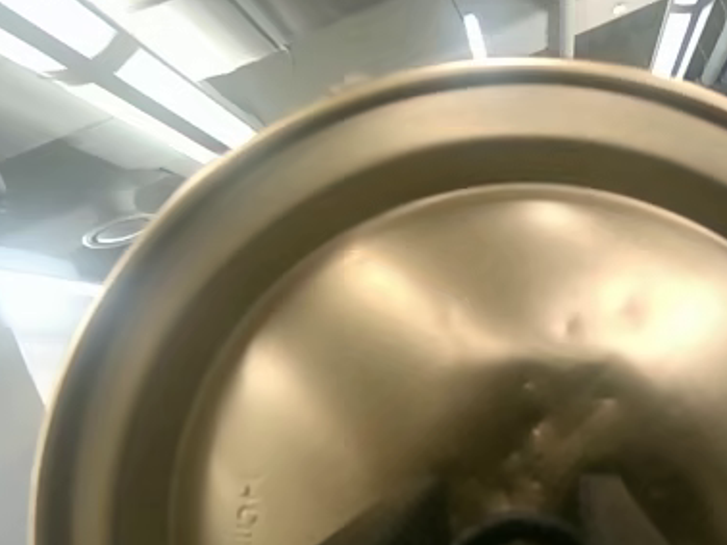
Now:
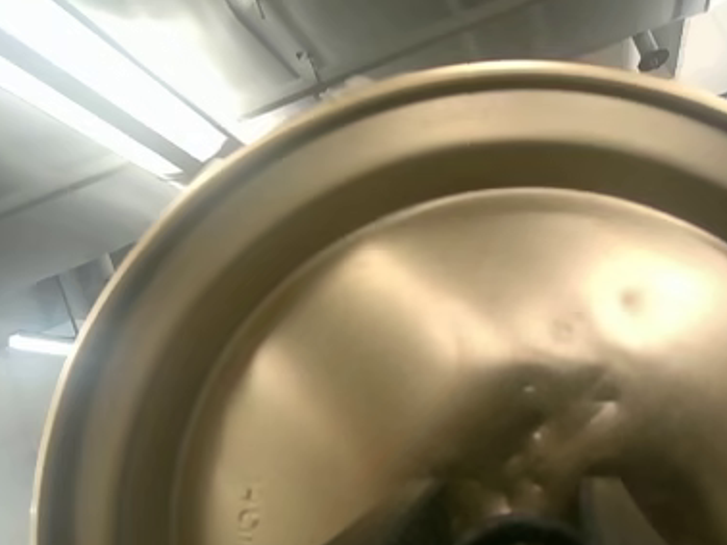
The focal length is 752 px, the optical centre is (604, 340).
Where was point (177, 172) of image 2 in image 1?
[61, 69]
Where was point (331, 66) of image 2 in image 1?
out of view
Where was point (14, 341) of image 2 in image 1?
out of view
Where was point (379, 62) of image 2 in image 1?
out of view
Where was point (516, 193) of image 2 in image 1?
moved
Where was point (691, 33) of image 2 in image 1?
out of view
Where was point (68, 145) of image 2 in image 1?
out of view
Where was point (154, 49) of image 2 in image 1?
out of view
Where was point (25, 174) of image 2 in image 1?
out of view
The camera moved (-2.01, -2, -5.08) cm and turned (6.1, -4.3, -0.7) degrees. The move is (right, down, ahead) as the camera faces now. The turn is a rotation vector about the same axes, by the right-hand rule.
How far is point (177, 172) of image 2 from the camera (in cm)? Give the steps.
In image 1: (61, 69)
Lens distortion: too large to triangulate
Estimated depth ≈ 198.9 cm
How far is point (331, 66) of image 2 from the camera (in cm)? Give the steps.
In image 1: out of view, so can't triangulate
Estimated depth ≈ 209.0 cm
